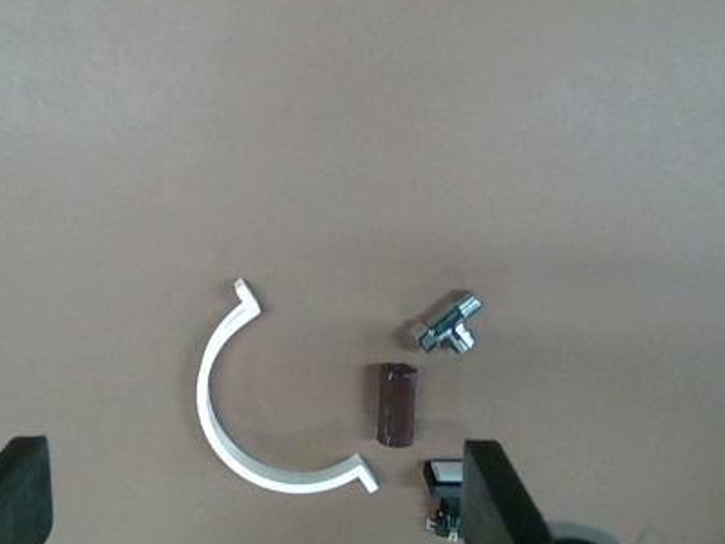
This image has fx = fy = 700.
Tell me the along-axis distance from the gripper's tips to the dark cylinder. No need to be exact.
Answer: 38 cm
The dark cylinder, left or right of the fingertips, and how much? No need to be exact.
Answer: right by 9 cm
